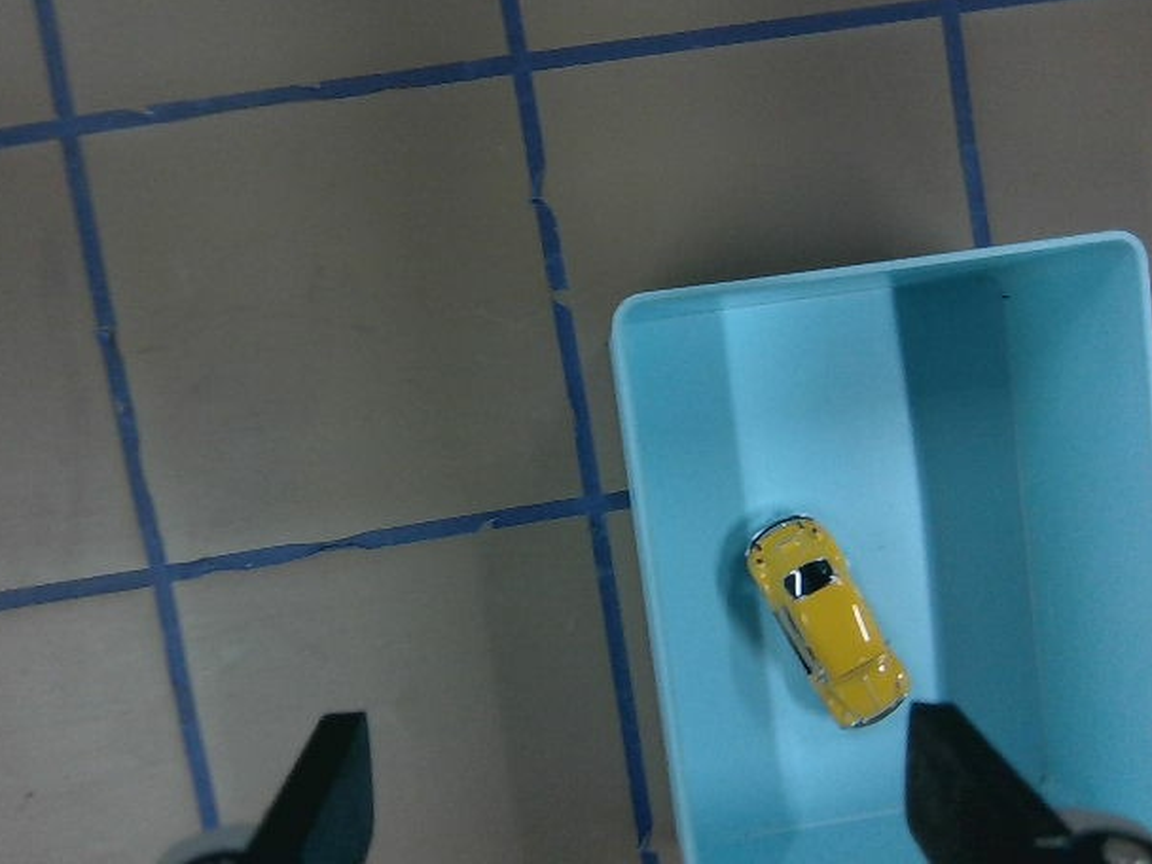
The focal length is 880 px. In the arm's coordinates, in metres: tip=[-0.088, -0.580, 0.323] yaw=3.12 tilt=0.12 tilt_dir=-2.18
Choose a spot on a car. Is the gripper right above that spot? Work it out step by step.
Car: pixel (796, 559)
Where the gripper would land: (554, 516)
Error right in the picture ≈ 0.124 m
Error up in the picture ≈ -0.022 m
Picture right, in the arm's axes = (cos(yaw), sin(yaw)) = (cos(3.12), sin(3.12)) = (-1.000, 0.022)
Picture up, in the arm's axes = (-sin(yaw), cos(yaw)) = (-0.022, -1.000)
Move = error right * picture right + error up * picture up = 0.124 * (-1.000, 0.022) + (-0.022) * (-0.022, -1.000) = (-0.124, 0.025) m
Goal = tip + move = (-0.088, -0.580) + (-0.124, 0.025) = (-0.212, -0.555) m
Length of the move = sqrt((-0.124)^2 + 0.025^2) = 0.126 m
Lined up (within 0.02 m)? 0.126 >= 0.02, so no
